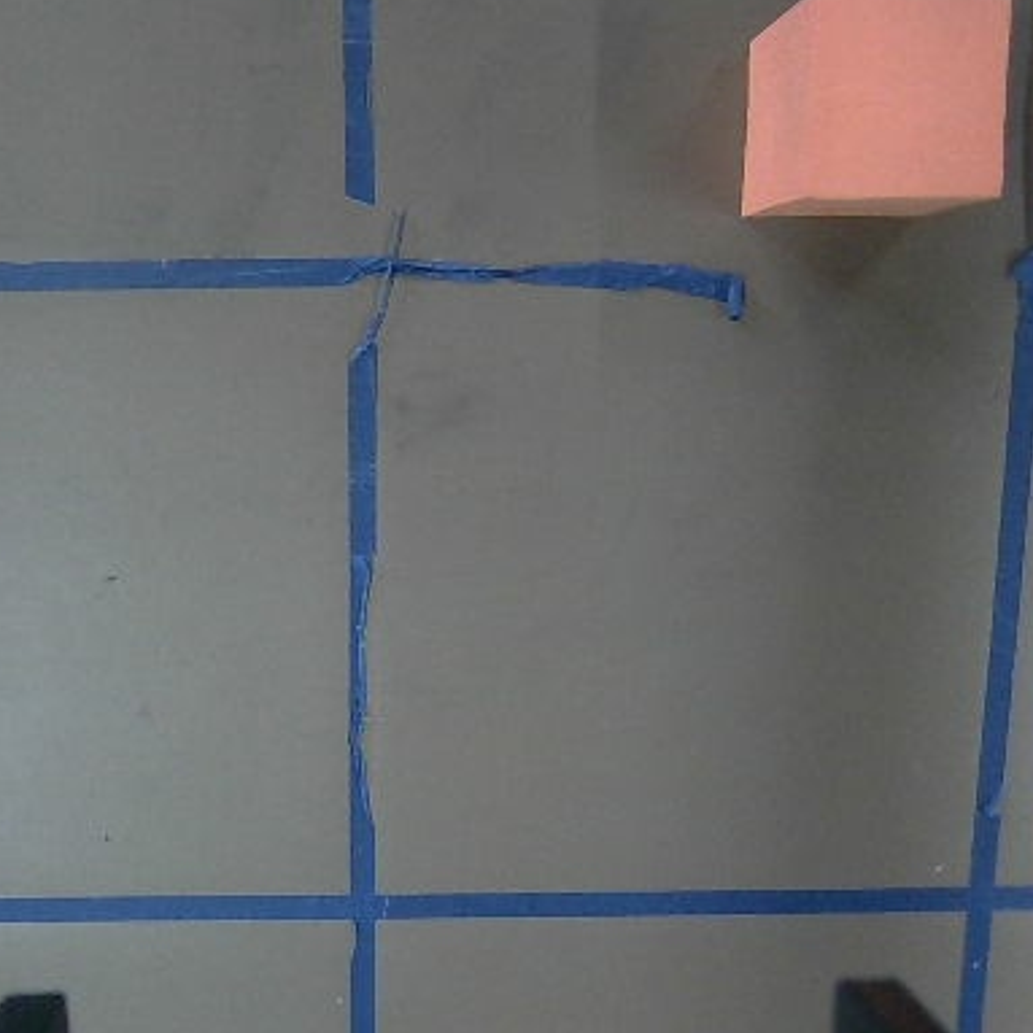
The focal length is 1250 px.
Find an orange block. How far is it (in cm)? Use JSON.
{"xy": [877, 98], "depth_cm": 37.4}
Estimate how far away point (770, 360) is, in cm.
44.7
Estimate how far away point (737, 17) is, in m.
0.428
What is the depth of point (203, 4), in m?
0.426
